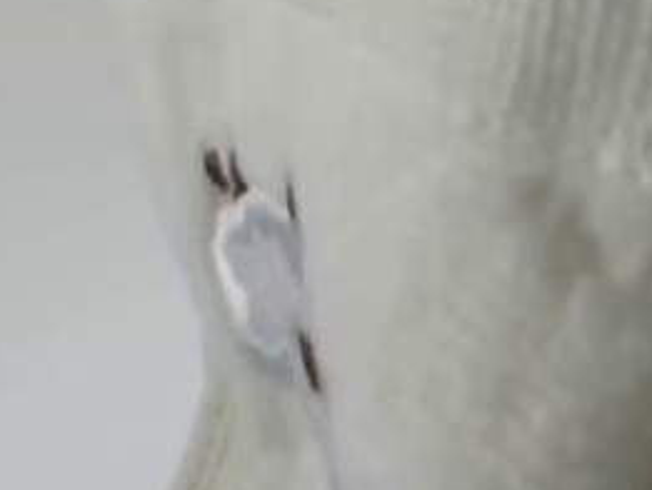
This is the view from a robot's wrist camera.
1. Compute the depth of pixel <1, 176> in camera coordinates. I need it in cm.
Depth: 45.1 cm.
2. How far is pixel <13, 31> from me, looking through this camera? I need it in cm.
Close to 45.5 cm.
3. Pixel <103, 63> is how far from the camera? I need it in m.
About 0.419 m from the camera.
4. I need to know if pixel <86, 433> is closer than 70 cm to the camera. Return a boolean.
True
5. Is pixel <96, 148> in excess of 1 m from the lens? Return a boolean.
False
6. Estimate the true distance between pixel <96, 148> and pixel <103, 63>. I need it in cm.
Just about 2.3 cm.
